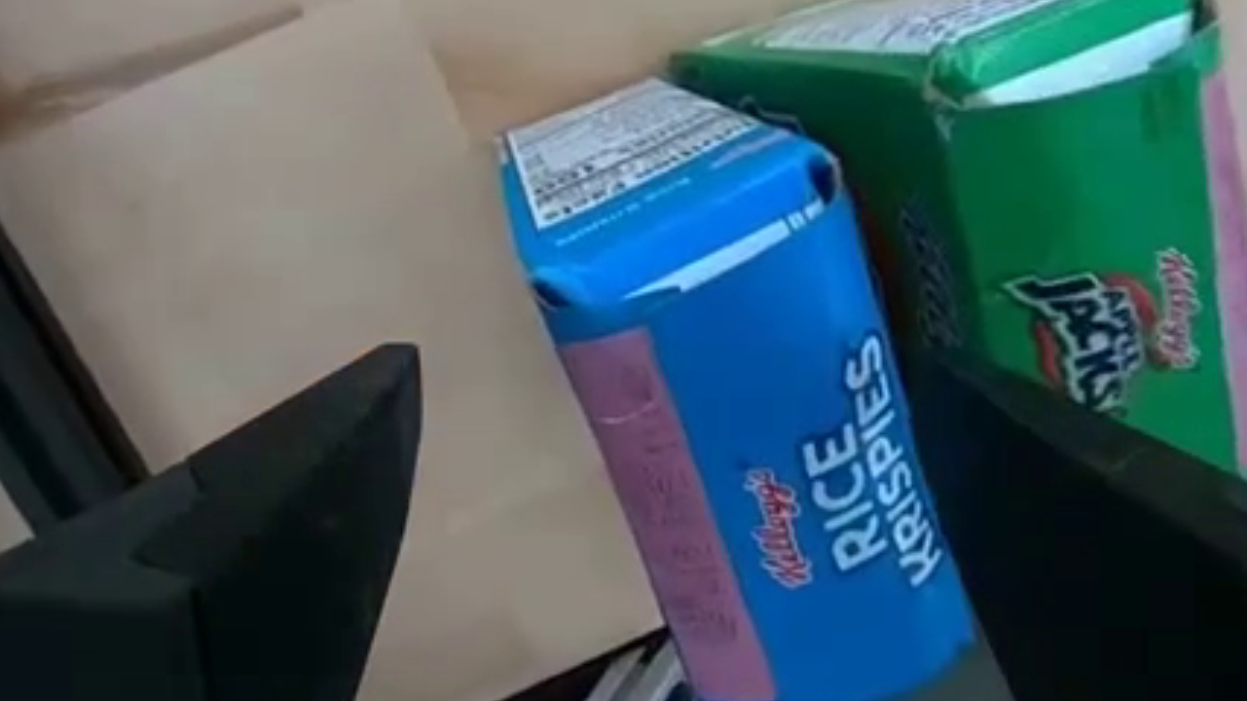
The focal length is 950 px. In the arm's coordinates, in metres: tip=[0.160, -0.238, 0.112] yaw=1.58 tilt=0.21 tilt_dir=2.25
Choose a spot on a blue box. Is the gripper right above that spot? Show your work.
Blue box: pixel (737, 395)
Where the gripper would land: (680, 392)
Gap right in the picture ~ 0.006 m
Gap up in the picture ~ 0.001 m
Picture right, in the arm's axes = (cos(yaw), sin(yaw)) = (cos(1.58), sin(1.58)) = (-0.009, 1.000)
Picture up, in the arm's axes = (-sin(yaw), cos(yaw)) = (-1.000, -0.009)
Move = gap right * picture right + gap up * picture up = 0.006 * (-0.009, 1.000) + 0.001 * (-1.000, -0.009) = (-0.001, 0.006) m
Goal = tip + move = (0.160, -0.238) + (-0.001, 0.006) = (0.159, -0.232) m
Distance to move = sqrt((-0.001)**2 + 0.006**2) = 0.006 m
Lined up (within 0.02 m)? 0.006 < 0.02, so yes
